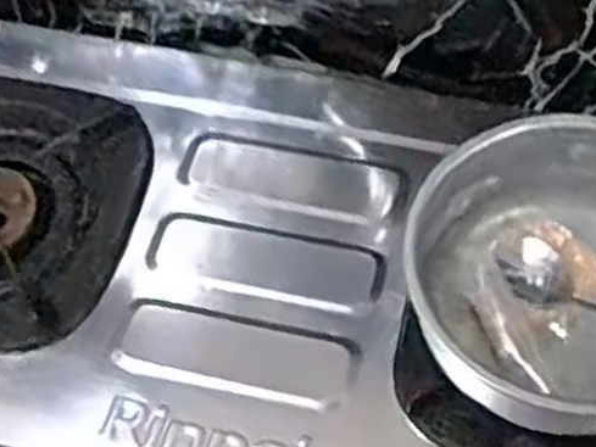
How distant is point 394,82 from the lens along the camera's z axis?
75.9 cm

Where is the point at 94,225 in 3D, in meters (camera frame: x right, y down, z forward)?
(-0.143, 0.004, 0.701)

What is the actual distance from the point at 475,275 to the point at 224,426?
0.597 ft

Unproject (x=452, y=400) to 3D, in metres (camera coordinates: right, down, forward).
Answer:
(0.094, 0.107, 0.573)

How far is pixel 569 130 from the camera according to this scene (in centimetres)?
59.4

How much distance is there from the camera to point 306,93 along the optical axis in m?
0.767

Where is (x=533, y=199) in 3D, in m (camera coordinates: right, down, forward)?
(0.150, -0.014, 0.615)

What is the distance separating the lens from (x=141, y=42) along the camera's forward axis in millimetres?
801

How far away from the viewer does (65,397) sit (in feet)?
2.053

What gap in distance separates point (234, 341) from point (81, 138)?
187mm

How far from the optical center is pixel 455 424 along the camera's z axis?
22.71 inches

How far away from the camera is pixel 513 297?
22.73 inches

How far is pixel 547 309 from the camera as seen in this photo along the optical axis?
1.872ft

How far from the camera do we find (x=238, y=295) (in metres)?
0.701

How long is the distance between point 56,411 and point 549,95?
0.416 meters
